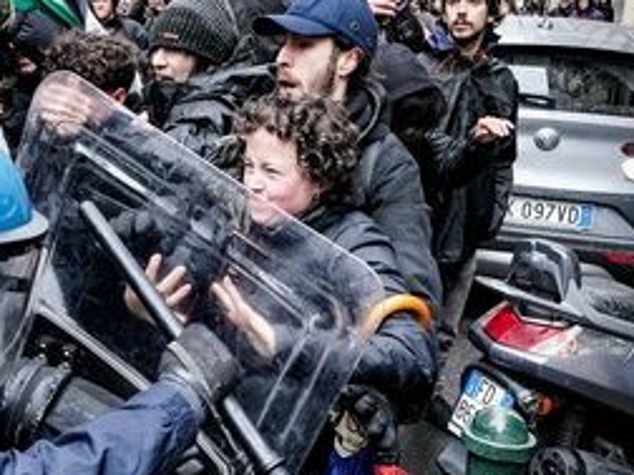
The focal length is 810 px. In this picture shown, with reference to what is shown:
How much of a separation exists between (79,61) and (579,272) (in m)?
2.15

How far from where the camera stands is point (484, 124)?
3.76 m

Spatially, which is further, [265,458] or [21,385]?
[21,385]

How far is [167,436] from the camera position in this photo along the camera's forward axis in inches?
47.0

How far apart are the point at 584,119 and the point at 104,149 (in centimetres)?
386

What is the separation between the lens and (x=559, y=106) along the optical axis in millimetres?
5145

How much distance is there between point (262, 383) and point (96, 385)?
369 mm

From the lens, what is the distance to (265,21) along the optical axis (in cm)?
293

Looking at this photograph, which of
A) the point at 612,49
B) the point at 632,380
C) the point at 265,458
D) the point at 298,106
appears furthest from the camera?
the point at 612,49

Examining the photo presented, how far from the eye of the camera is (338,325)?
1.27 m

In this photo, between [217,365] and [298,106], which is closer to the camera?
[217,365]

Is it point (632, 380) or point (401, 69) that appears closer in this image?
point (632, 380)

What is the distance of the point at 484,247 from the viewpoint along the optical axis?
194 inches

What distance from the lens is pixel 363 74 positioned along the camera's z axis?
295cm

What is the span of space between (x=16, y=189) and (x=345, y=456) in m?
0.86

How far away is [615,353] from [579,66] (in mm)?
2690

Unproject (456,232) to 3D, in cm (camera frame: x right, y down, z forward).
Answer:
(64, -3, 413)

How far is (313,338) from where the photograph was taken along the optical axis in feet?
4.22

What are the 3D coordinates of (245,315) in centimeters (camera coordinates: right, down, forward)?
(-12, 13, 135)

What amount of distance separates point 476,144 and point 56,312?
8.58 ft

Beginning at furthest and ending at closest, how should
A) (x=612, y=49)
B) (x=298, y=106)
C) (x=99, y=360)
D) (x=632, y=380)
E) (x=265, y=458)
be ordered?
(x=612, y=49), (x=632, y=380), (x=298, y=106), (x=99, y=360), (x=265, y=458)

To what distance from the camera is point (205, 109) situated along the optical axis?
307 centimetres

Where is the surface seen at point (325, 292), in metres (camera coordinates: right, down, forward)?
(0.01, 0.09, 1.28)
